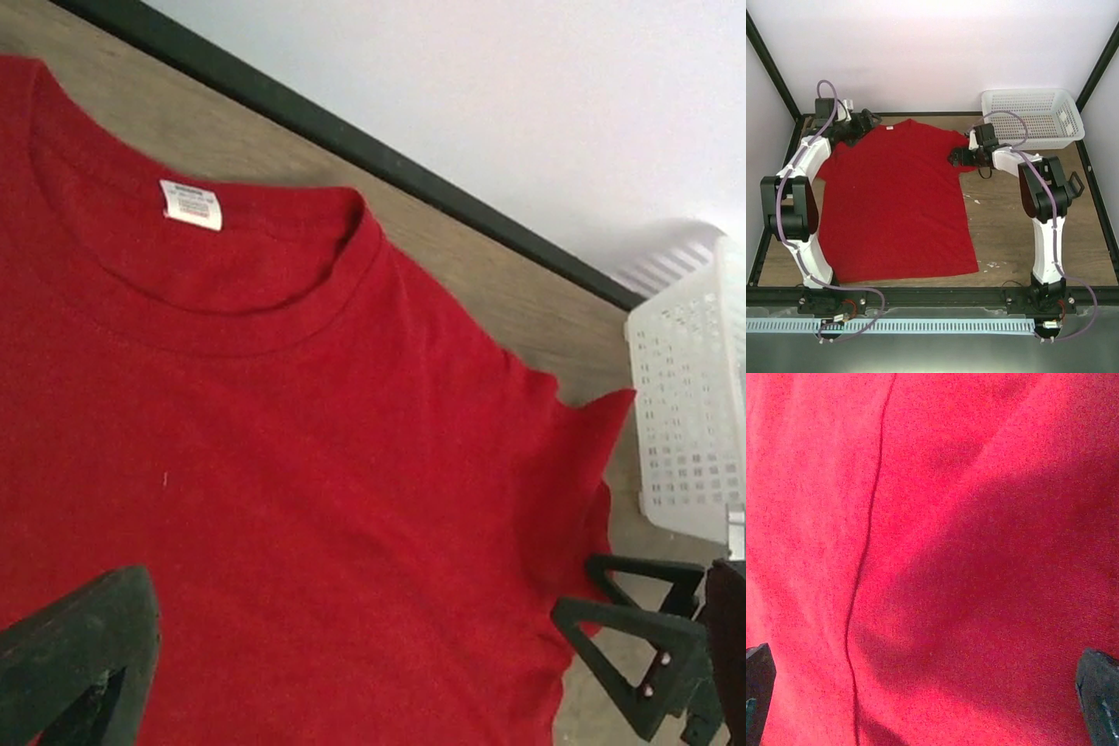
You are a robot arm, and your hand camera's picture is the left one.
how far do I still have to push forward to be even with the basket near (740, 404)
roughly 0.327 m
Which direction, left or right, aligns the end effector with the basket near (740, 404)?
right
